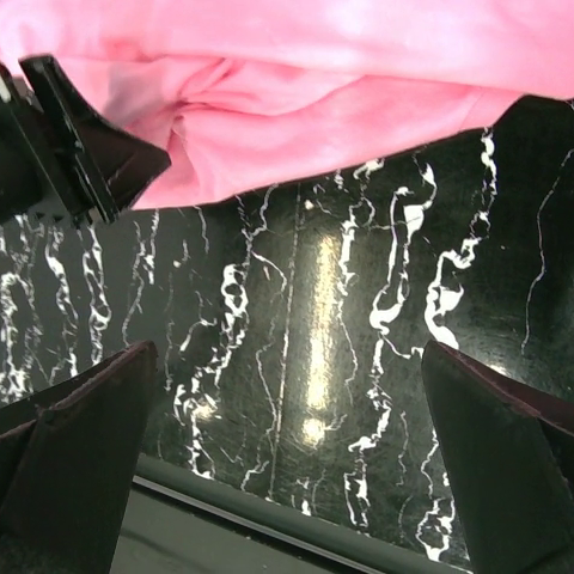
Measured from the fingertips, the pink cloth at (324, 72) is 236mm away.
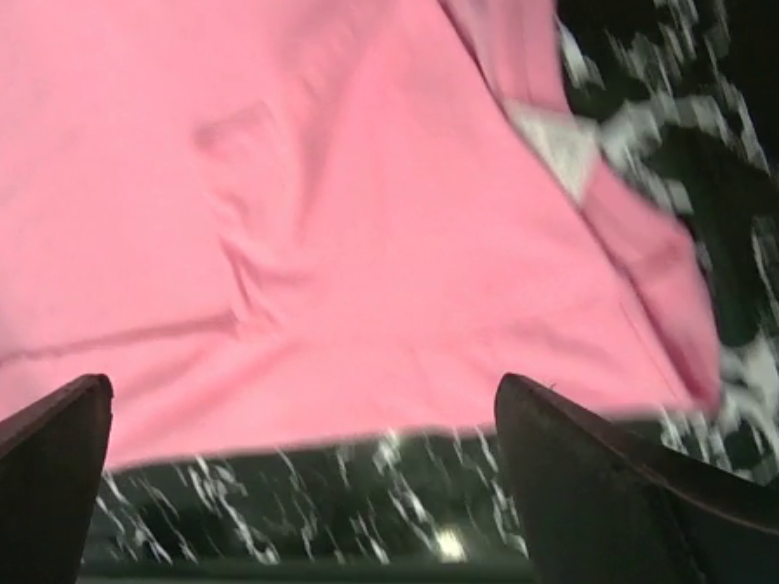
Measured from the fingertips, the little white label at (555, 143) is 190mm away.
